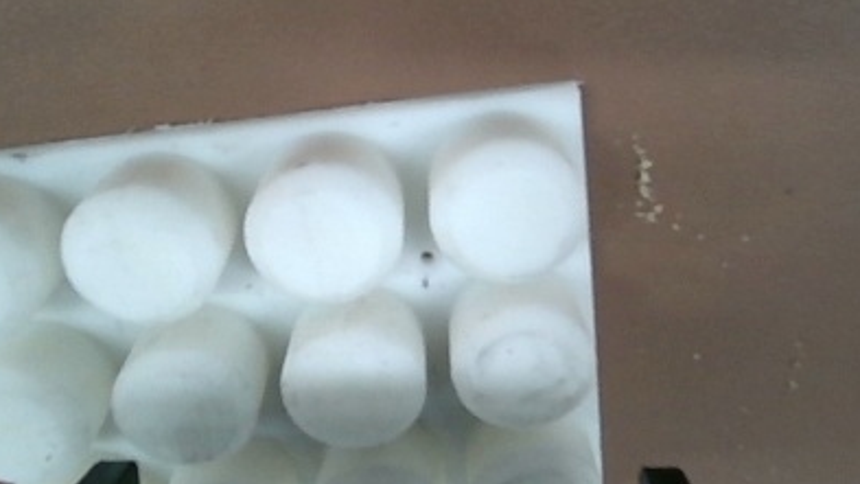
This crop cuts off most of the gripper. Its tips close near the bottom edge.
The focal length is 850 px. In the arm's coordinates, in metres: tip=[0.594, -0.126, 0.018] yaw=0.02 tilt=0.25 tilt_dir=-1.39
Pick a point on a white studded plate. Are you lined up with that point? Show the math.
White studded plate: pixel (298, 371)
Going straight down, the gripper lands at: (398, 454)
Error right in the picture ≈ -0.018 m
Error up in the picture ≈ 0.022 m
Picture right, in the arm's axes = (cos(yaw), sin(yaw)) = (cos(0.02), sin(0.02)) = (1.000, 0.020)
Picture up, in the arm's axes = (-sin(yaw), cos(yaw)) = (-0.020, 1.000)
Move = error right × picture right + error up × picture up = -0.018 × (1.000, 0.020) + 0.022 × (-0.020, 1.000) = (-0.018, 0.022) m
Goal = tip + move = (0.594, -0.126) + (-0.018, 0.022) = (0.576, -0.104) m
Length of the move = √((-0.018)² + 0.022²) = 0.028 m
Lined up (within 0.02 m)? 0.028 ≥ 0.02, so no
